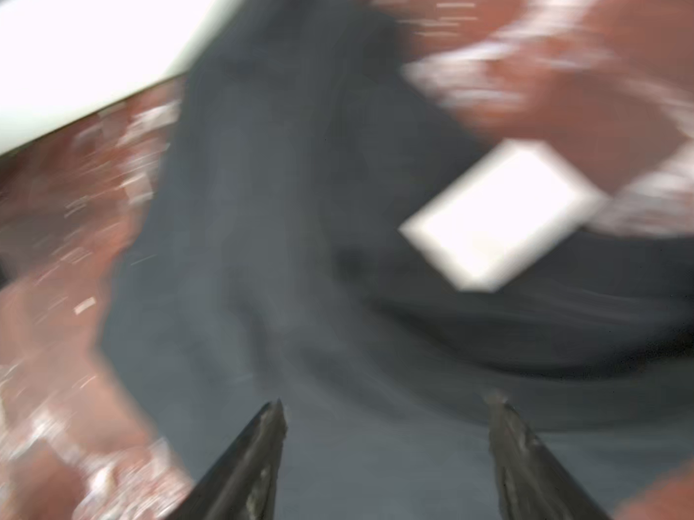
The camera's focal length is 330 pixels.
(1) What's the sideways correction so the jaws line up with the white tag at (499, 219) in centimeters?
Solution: right: 4 cm
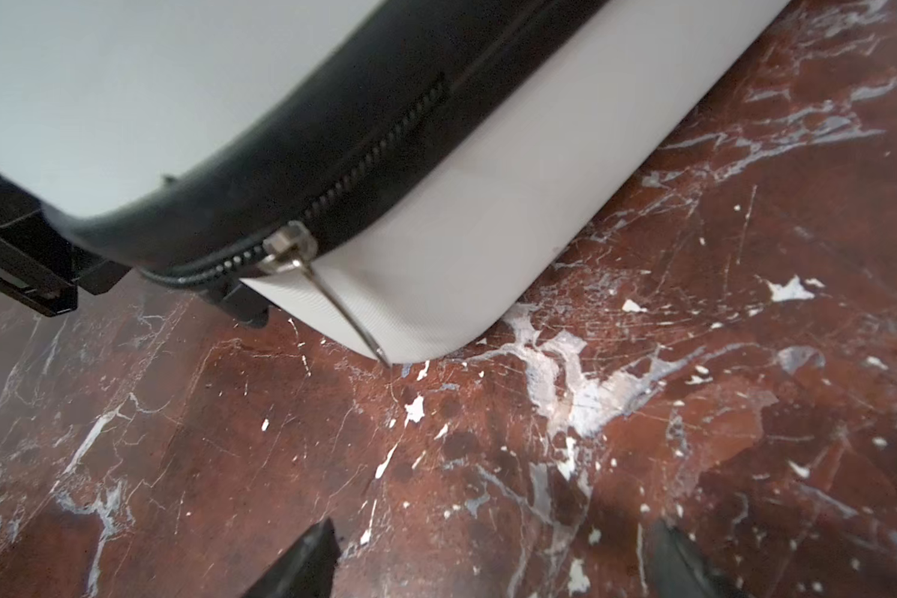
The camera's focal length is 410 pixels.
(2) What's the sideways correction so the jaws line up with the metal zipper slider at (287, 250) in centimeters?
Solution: left: 4 cm
